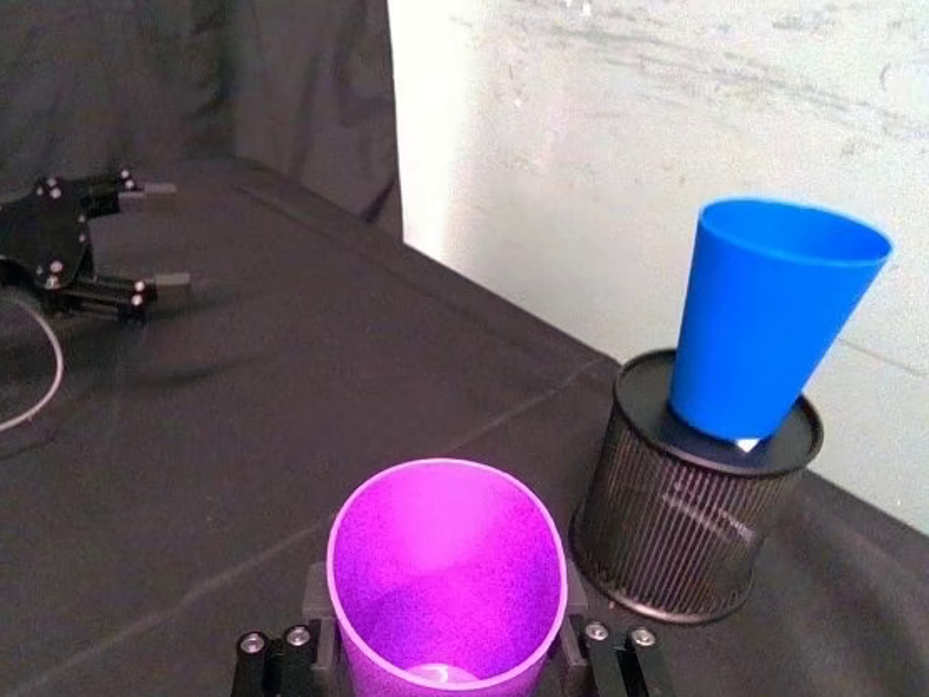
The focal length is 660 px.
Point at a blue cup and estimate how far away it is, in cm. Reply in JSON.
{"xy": [782, 271], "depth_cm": 21.7}
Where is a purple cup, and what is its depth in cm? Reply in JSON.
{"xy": [448, 585], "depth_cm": 17.7}
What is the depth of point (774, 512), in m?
0.27
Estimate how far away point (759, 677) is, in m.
0.28
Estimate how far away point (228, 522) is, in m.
0.35
